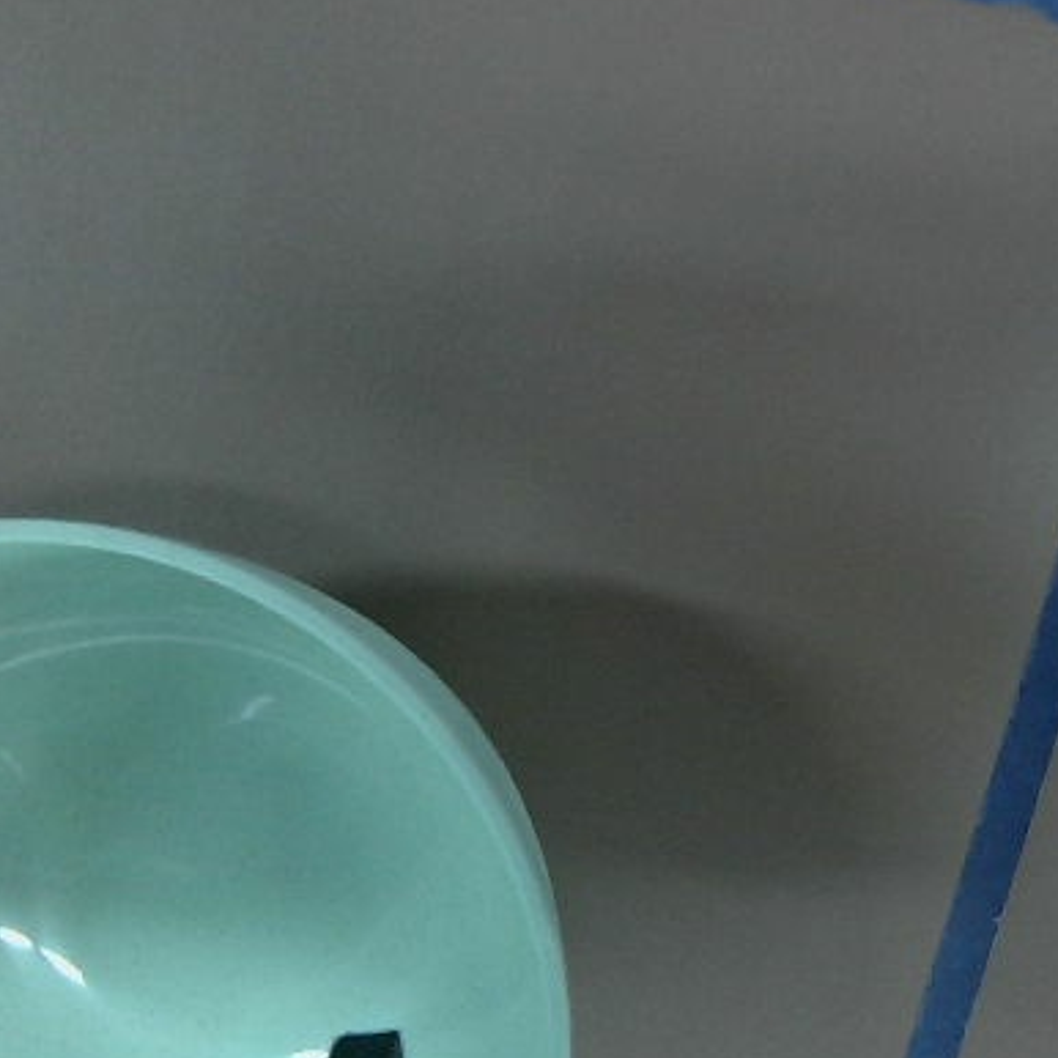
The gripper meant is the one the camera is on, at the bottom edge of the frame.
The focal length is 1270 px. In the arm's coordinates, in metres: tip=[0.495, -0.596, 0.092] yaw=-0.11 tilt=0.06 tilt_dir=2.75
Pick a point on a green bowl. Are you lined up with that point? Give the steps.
Green bowl: pixel (152, 826)
Spot straight below the gripper: (782, 852)
Gap right in the image ≈ -0.121 m
Gap up in the image ≈ 0.008 m
Image right, in the arm's axes = (cos(yaw), sin(yaw)) = (cos(-0.11), sin(-0.11)) = (0.994, -0.110)
Image up, in the arm's axes = (-sin(yaw), cos(yaw)) = (0.110, 0.994)
Move = gap right * image right + gap up * image up = -0.121 * (0.994, -0.110) + 0.008 * (0.110, 0.994) = (-0.119, 0.021) m
Target = tip + move = (0.495, -0.596) + (-0.119, 0.021) = (0.376, -0.575) m
Distance to move = sqrt((-0.119)^2 + 0.021^2) = 0.121 m
Lined up (within 0.02 m)? 0.121 >= 0.02, so no
